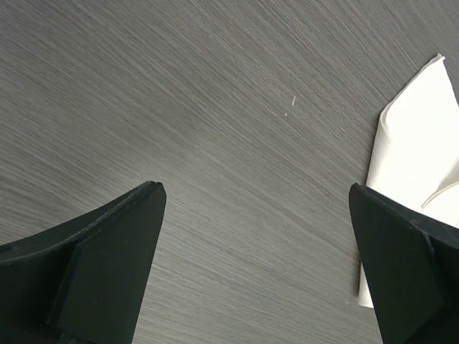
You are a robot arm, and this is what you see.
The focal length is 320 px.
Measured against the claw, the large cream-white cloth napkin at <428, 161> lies right.
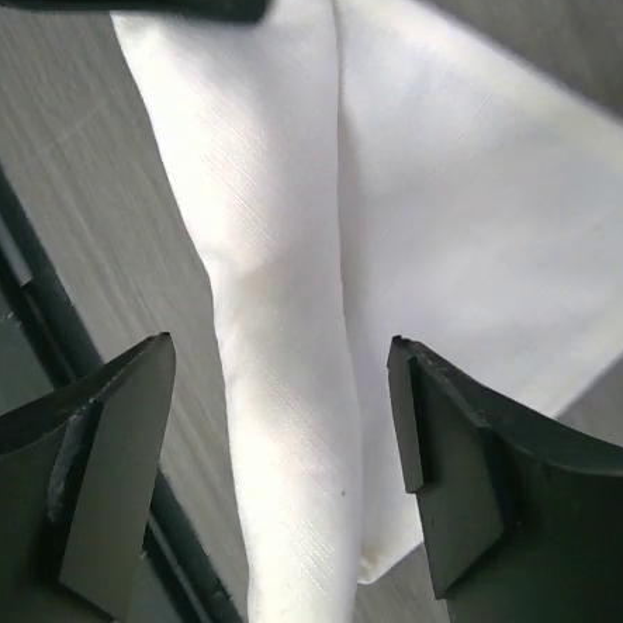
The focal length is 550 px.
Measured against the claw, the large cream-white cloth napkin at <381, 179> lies right.
